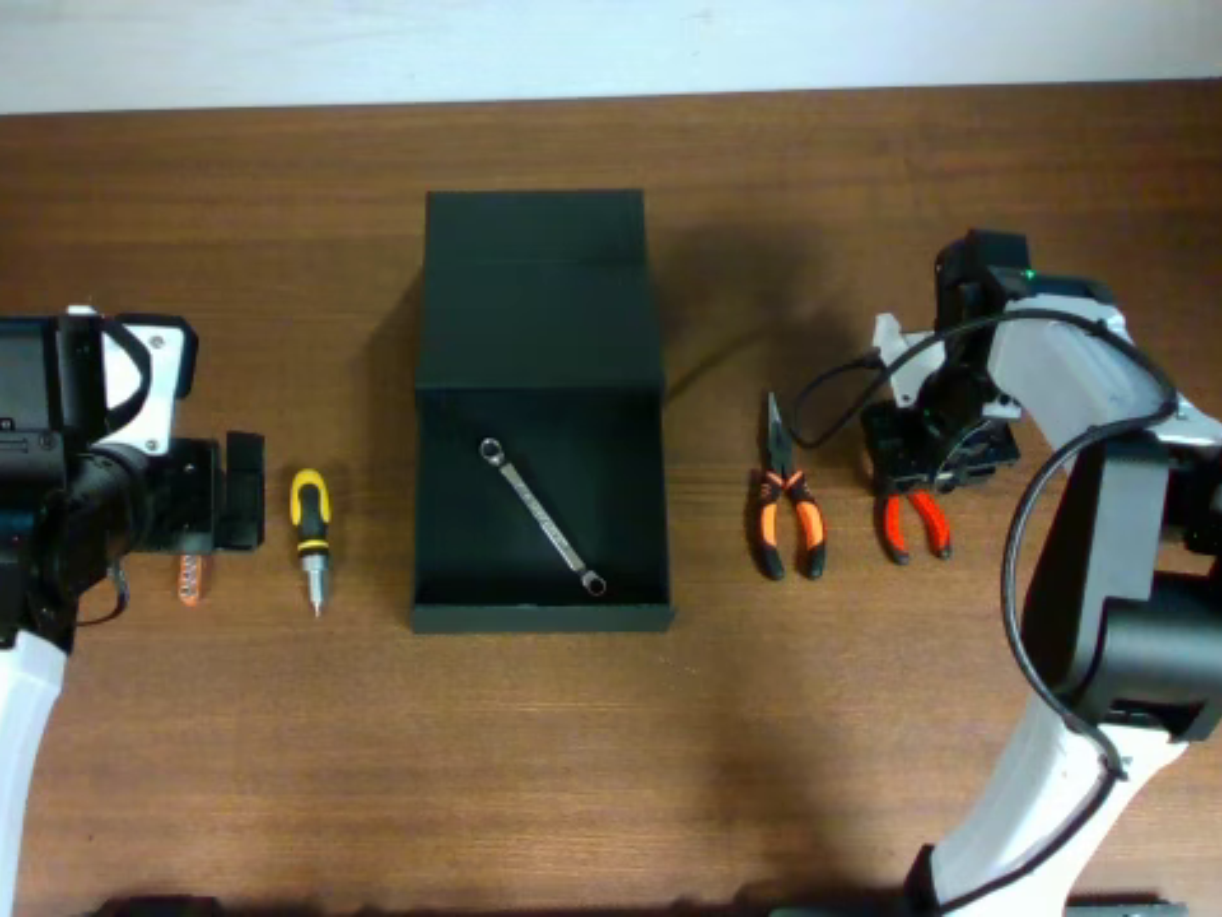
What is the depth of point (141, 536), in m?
0.602
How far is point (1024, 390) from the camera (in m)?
0.663
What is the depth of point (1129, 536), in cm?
51.0
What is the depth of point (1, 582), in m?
0.447
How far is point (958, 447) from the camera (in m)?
0.822
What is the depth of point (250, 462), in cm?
65.3
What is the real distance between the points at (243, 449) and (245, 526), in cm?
4.3
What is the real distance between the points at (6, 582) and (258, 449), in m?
0.219
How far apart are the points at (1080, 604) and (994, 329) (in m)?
0.233
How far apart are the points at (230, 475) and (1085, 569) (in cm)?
43.2
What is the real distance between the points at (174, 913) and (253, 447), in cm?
28.5
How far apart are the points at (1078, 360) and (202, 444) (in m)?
0.466
